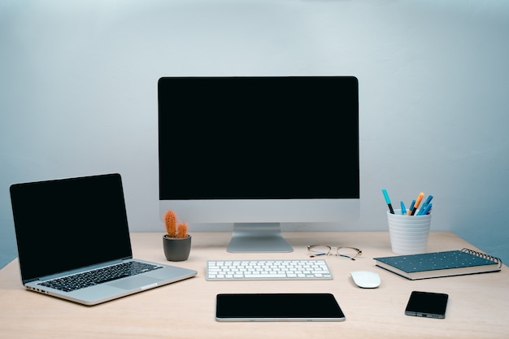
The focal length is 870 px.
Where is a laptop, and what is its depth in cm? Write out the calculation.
Location: (81, 241)
Opposite edges: (10, 189), (154, 287)
Apparent span = √((154 - 10)² + (287 - 189)²) = 174 px
Real span ≈ 40.7 cm
Depth = focal length · real span / apparent span = 870 · 40.7 / 174 = 203.5 cm
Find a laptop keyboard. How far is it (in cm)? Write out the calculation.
Location: (99, 275)
Opposite edges: (39, 284), (159, 266)
Apparent span = √((159 - 39)² + (284 - 266)²) = 121 px
Real span ≈ 28.0 cm
Depth = focal length · real span / apparent span = 870 · 28.0 / 121 = 201.3 cm
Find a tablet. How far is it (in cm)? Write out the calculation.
Location: (277, 306)
Opposite edges: (215, 306), (342, 311)
Apparent span = √((342 - 215)² + (311 - 306)²) = 127 px
Real span ≈ 26.4 cm
Depth = focal length · real span / apparent span = 870 · 26.4 / 127 = 180.9 cm
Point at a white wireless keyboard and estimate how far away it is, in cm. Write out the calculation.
Location: (268, 271)
Opposite edges: (206, 271), (330, 272)
Apparent span = √((330 - 206)² + (272 - 271)²) = 124 px
Real span ≈ 29.1 cm
Depth = focal length · real span / apparent span = 870 · 29.1 / 124 = 204.2 cm
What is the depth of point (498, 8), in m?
2.507
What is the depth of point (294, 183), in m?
2.292
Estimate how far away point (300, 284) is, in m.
1.974
